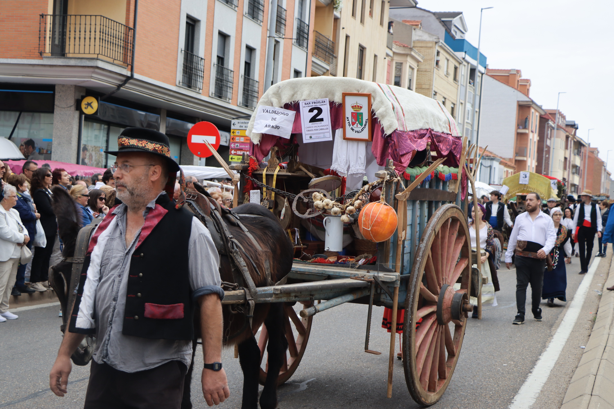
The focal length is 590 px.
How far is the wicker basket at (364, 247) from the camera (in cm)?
536.7
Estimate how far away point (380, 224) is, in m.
4.352
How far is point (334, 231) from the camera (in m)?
5.051
